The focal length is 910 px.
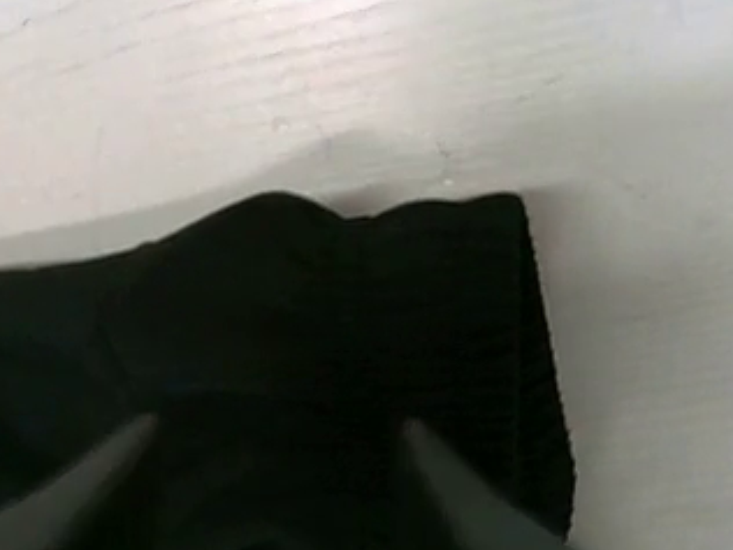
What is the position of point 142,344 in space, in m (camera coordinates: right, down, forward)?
(-0.054, 0.017, 0.217)

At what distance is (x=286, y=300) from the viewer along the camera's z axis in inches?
8.11

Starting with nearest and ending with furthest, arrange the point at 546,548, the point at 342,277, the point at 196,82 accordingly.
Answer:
the point at 546,548 < the point at 342,277 < the point at 196,82

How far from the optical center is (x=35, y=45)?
0.230 m

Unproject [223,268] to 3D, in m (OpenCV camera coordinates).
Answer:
(-0.033, -0.001, 0.209)

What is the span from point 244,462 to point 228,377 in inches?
0.87

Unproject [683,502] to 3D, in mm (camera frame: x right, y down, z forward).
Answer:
(83, 60, 240)

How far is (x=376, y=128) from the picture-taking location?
224mm

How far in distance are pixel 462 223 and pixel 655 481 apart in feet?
0.309

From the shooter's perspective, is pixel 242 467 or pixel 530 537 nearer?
pixel 530 537

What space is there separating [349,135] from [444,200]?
32mm

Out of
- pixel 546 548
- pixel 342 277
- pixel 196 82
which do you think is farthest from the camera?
pixel 196 82

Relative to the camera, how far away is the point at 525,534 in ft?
0.317

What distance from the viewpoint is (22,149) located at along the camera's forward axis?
9.50 inches

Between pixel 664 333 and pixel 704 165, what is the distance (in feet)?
0.136

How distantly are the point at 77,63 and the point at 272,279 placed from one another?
79 millimetres

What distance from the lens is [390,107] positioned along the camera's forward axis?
0.726ft

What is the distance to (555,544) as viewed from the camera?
0.095 m

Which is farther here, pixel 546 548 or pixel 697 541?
pixel 697 541

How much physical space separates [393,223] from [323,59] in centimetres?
4.7

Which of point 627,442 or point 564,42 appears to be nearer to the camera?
point 564,42

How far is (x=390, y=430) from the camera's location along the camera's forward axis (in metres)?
0.211

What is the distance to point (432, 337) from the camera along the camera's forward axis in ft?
0.664
